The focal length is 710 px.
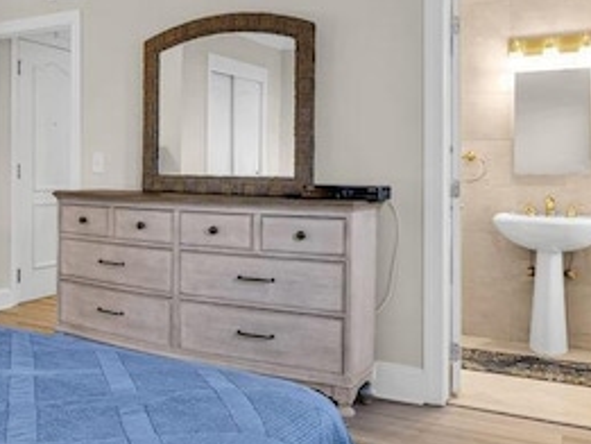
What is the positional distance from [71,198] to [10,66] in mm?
2026

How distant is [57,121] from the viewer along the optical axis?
6.08 meters

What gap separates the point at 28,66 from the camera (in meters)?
5.60

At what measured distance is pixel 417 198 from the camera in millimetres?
3728

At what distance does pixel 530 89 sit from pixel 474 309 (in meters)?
1.50

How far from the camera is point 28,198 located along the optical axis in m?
5.75

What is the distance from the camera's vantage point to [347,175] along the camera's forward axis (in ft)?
12.7

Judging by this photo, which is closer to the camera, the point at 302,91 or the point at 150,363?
the point at 150,363

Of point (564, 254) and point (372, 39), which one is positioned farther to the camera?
point (564, 254)

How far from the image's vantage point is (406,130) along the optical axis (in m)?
3.73

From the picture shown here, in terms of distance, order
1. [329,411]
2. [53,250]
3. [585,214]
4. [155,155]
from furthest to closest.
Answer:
[53,250] → [585,214] → [155,155] → [329,411]

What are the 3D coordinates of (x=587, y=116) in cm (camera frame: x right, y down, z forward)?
(176, -68, 501)

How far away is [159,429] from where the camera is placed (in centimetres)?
102

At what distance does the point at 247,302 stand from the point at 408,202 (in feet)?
3.10

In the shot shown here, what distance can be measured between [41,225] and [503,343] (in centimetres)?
368

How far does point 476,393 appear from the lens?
158 inches

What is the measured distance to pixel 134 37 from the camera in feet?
14.3

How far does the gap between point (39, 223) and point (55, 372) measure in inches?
198

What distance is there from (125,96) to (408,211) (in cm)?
189

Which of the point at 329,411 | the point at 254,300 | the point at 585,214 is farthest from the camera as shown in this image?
the point at 585,214

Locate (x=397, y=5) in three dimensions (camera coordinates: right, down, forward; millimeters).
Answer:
(476, -1084, 3720)

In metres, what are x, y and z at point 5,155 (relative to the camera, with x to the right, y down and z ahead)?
(-2.31, -0.53, 5.35)

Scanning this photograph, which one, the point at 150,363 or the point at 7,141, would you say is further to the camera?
the point at 7,141
